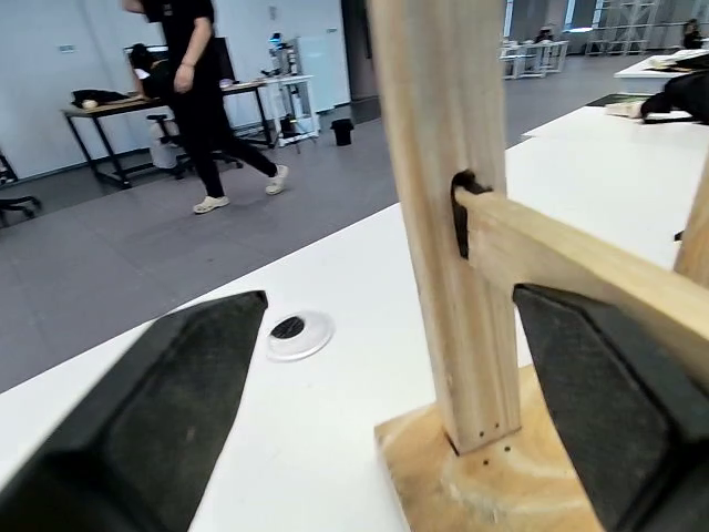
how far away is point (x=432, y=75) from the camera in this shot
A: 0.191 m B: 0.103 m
B
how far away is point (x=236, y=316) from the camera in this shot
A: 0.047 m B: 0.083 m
B
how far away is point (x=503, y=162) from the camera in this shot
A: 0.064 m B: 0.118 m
B
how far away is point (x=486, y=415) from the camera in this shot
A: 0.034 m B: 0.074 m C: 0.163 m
C
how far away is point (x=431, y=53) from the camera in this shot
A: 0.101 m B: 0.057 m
A
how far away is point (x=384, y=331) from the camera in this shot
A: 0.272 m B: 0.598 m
A
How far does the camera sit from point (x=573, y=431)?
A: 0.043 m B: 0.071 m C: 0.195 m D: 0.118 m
B
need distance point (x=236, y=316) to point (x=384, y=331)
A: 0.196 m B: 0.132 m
A
